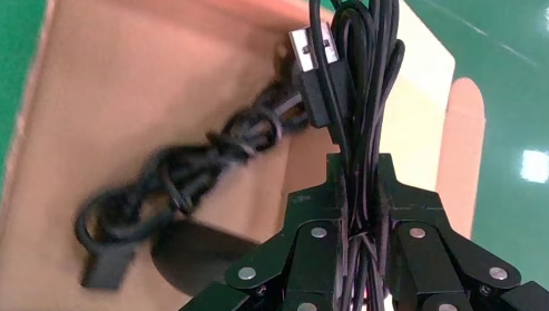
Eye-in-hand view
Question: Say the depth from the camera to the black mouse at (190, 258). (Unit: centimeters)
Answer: 28.2 centimeters

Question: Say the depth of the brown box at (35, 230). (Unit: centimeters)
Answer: 28.0 centimeters

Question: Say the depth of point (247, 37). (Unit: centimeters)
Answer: 35.0 centimeters

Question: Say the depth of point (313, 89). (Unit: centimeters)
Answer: 14.2 centimeters

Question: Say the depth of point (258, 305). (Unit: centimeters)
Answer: 10.0 centimeters

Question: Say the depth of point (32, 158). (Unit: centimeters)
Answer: 28.1 centimeters

